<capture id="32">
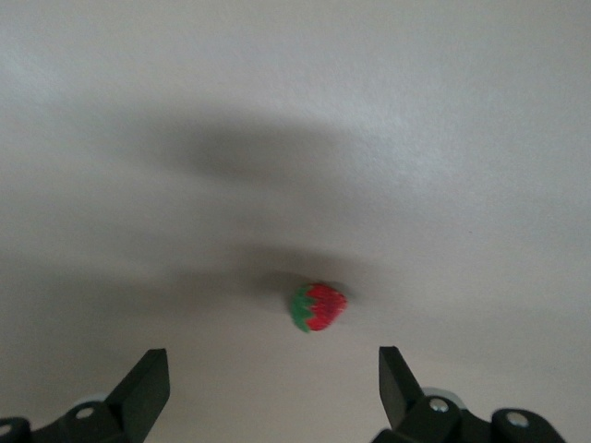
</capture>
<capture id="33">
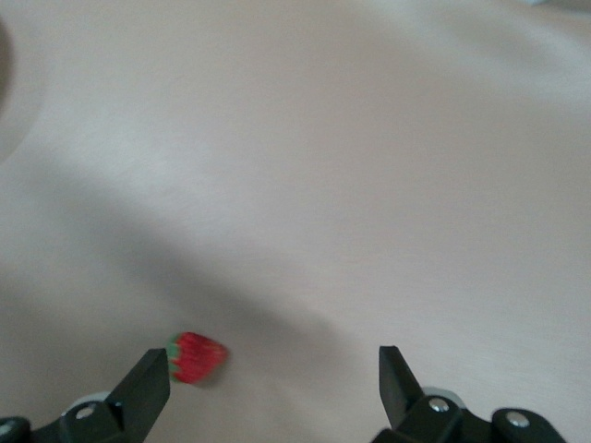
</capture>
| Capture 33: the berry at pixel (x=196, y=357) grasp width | 3.6 centimetres |
